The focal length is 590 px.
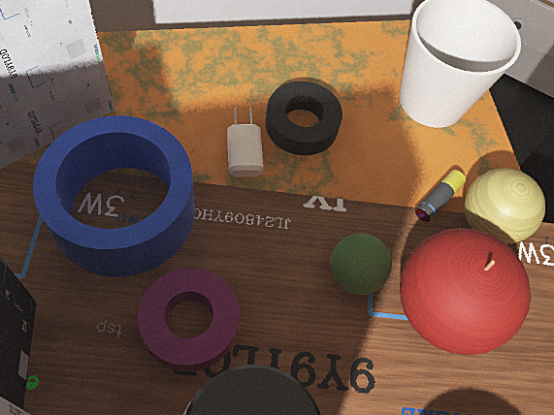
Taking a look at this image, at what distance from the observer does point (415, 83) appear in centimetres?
47.1

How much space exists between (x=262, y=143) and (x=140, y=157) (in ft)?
0.328

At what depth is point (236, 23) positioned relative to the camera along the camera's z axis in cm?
62.5

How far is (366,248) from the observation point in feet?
1.307

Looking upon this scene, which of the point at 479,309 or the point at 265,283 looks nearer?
the point at 479,309

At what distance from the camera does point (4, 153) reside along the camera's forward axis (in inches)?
17.25

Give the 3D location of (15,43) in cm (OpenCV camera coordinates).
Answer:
(-16.4, -10.3, 36.9)

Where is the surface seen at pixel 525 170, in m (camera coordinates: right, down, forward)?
(0.374, -0.056, 0.887)

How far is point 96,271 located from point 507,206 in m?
0.291

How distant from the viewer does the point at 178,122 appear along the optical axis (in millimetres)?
485

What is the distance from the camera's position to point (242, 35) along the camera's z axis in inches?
21.12

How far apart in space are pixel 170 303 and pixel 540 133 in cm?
144.4

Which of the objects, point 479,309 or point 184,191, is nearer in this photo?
point 479,309

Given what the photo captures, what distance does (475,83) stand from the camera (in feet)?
1.444

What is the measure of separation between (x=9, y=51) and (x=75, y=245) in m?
0.129

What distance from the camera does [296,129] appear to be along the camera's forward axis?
1.540ft

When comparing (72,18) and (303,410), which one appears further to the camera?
(72,18)
